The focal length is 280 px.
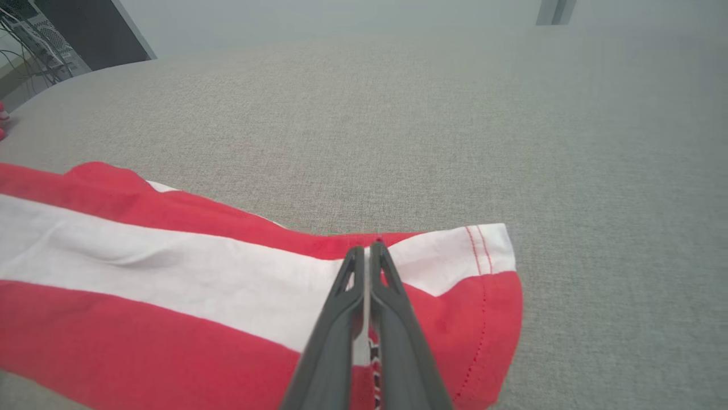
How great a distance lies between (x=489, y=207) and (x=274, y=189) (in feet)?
0.475

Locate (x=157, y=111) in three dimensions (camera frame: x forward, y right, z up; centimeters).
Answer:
(28.9, -21.7, 12.3)

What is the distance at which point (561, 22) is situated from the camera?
1.755 feet

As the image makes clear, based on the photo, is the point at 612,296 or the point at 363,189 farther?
the point at 363,189

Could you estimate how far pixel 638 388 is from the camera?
0.119m

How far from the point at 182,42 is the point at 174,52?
0.134 feet

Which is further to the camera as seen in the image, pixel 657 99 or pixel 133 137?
pixel 133 137

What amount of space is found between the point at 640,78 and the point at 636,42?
0.264 ft

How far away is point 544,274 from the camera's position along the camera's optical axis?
5.77 inches

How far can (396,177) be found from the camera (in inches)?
7.54

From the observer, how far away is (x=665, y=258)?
143mm

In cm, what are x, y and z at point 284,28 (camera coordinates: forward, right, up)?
(63.4, -18.1, 46.0)

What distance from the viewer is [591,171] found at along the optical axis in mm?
176

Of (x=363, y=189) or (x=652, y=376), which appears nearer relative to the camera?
(x=652, y=376)

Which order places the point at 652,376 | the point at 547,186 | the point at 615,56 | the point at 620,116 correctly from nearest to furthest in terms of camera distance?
the point at 652,376 < the point at 547,186 < the point at 620,116 < the point at 615,56

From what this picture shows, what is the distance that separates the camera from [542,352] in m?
0.131

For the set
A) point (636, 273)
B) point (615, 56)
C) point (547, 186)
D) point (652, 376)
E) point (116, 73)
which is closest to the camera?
point (652, 376)

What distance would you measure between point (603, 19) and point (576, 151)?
0.587m

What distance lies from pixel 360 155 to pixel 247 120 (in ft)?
0.399

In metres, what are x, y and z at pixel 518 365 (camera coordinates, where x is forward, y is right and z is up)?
(0.130, 0.073, -0.064)

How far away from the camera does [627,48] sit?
0.847 feet

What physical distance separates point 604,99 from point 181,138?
1.179 feet

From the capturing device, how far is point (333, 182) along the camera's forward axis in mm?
197
